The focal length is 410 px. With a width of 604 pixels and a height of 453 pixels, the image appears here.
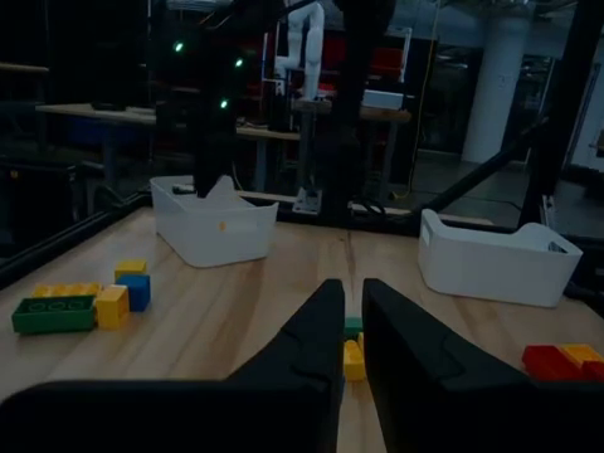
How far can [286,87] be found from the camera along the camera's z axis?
2.71 meters

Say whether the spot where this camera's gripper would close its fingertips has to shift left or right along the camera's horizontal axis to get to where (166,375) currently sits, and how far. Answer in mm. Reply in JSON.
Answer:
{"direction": "left", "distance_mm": 130}

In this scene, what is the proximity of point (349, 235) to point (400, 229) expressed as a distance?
0.350ft

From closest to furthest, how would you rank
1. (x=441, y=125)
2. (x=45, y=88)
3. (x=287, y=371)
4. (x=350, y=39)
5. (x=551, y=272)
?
(x=287, y=371) < (x=551, y=272) < (x=350, y=39) < (x=45, y=88) < (x=441, y=125)

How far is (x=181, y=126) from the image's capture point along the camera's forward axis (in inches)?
21.36

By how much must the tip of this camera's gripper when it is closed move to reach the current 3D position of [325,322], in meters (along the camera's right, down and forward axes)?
(-0.010, -0.002, -0.030)

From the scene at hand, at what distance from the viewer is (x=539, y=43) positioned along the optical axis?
4.41m

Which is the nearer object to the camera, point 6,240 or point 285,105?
point 6,240

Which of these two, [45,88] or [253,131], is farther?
[45,88]

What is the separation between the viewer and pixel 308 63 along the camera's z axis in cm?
242.8

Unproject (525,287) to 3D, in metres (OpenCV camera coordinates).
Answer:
(0.294, 0.080, 0.520)

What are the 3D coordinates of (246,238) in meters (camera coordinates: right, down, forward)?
(-0.076, 0.016, 0.564)

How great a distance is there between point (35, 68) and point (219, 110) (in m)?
3.42

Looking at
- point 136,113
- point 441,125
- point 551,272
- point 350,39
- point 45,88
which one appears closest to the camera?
point 551,272

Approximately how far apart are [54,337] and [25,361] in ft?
0.12

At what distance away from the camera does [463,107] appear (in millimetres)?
4569

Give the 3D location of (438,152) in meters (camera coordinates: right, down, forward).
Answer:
(1.593, -0.858, 4.688)

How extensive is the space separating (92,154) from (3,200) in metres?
1.29

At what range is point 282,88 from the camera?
2.75 meters

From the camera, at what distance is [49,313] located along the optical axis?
1.252 feet

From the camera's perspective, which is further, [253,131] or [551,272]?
[253,131]

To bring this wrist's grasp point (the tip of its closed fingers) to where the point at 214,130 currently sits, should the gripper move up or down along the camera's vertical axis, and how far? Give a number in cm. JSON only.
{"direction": "up", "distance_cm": 14.8}

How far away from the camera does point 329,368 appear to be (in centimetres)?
6.3

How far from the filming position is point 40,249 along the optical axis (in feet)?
1.72

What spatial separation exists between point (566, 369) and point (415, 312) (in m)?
0.38

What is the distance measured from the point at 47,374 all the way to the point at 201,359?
0.12 m

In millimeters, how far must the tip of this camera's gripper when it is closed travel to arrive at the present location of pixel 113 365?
320
